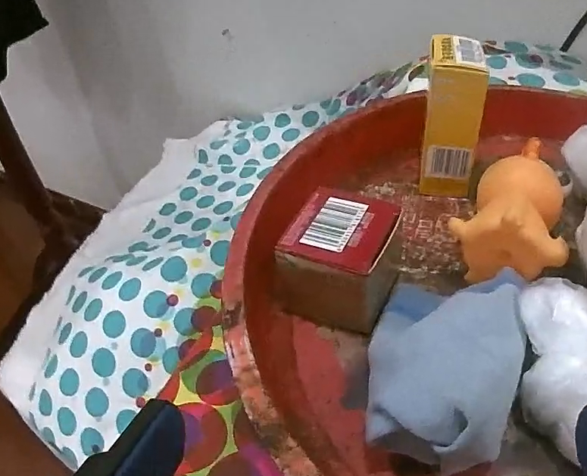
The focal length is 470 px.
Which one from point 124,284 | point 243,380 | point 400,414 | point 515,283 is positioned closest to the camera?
point 400,414

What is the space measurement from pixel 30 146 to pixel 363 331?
56.70 inches

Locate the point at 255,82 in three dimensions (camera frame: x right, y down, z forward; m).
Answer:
(-0.060, -0.225, 0.652)

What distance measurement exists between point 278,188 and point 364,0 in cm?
35.3

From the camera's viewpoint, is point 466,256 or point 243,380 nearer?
point 243,380

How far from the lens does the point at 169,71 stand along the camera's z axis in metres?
0.739

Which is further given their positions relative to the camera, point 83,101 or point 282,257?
point 83,101

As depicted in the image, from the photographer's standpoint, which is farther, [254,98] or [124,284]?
[254,98]

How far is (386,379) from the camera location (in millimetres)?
149

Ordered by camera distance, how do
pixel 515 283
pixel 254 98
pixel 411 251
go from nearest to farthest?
1. pixel 515 283
2. pixel 411 251
3. pixel 254 98

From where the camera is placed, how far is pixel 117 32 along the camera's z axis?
74.8 cm

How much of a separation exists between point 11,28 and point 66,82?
330 millimetres

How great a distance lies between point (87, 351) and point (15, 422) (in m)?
0.824

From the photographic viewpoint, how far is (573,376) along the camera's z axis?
0.137 meters

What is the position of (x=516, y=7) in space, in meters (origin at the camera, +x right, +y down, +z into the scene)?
(0.213, -0.239, 0.390)

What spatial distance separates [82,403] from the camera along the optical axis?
0.356 metres

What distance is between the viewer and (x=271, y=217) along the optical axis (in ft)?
0.775

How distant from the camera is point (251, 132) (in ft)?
2.015

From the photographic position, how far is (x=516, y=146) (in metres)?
0.304

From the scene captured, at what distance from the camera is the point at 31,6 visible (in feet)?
2.182

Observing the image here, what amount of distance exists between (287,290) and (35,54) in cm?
108.0

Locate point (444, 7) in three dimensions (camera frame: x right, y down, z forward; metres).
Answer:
(0.150, -0.249, 0.436)

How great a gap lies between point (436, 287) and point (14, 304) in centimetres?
135.0
